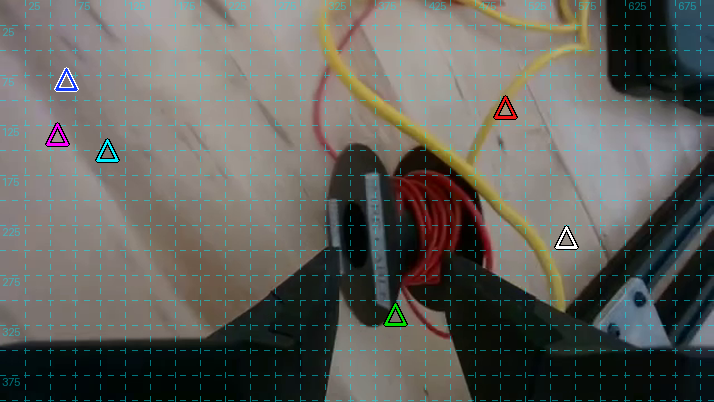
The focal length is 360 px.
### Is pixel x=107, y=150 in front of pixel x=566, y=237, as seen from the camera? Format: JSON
{"result": true}

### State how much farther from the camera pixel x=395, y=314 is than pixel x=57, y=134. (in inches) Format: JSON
{"result_in": 1.9}

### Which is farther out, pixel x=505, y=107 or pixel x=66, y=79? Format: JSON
{"result": "pixel x=505, y=107"}

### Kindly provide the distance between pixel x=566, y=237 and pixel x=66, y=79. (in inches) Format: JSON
{"result_in": 10.5}

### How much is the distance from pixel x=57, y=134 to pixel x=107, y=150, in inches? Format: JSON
{"result_in": 0.6}

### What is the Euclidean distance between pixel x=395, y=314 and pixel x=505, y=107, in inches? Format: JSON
{"result_in": 5.4}

